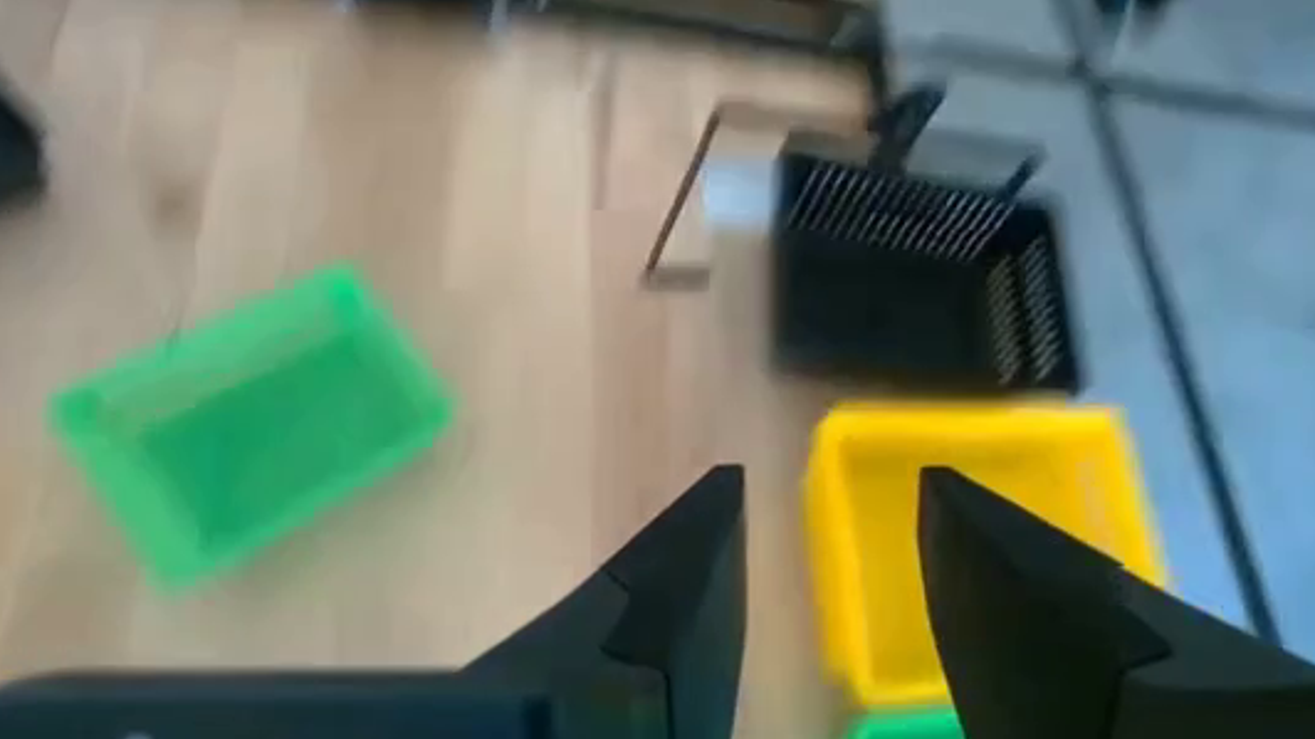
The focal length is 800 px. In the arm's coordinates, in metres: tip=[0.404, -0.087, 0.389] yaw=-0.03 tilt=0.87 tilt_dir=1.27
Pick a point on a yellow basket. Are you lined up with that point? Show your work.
Yellow basket: at (1041, 453)
Spot straight below the gripper: (552, 709)
Offset right in the picture ~ 0.205 m
Offset up in the picture ~ 0.110 m
Picture right, in the arm's axes = (cos(yaw), sin(yaw)) = (cos(-0.03), sin(-0.03)) = (1.000, -0.030)
Picture up, in the arm's axes = (-sin(yaw), cos(yaw)) = (0.030, 1.000)
Move = offset right * picture right + offset up * picture up = 0.205 * (1.000, -0.030) + 0.110 * (0.030, 1.000) = (0.208, 0.104) m
Goal = tip + move = (0.404, -0.087) + (0.208, 0.104) = (0.612, 0.017) m
Distance to move = sqrt(0.208**2 + 0.104**2) = 0.233 m
Lined up (within 0.02 m)? 0.233 >= 0.02, so no
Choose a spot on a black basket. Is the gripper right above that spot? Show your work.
Black basket: at (923, 302)
Spot straight below the gripper: (552, 709)
Offset right in the picture ~ 0.163 m
Offset up in the picture ~ 0.203 m
Picture right, in the arm's axes = (cos(yaw), sin(yaw)) = (cos(-0.03), sin(-0.03)) = (1.000, -0.030)
Picture up, in the arm's axes = (-sin(yaw), cos(yaw)) = (0.030, 1.000)
Move = offset right * picture right + offset up * picture up = 0.163 * (1.000, -0.030) + 0.203 * (0.030, 1.000) = (0.169, 0.198) m
Goal = tip + move = (0.404, -0.087) + (0.169, 0.198) = (0.573, 0.111) m
Distance to move = sqrt(0.169**2 + 0.198**2) = 0.260 m
Lined up (within 0.02 m)? 0.260 >= 0.02, so no
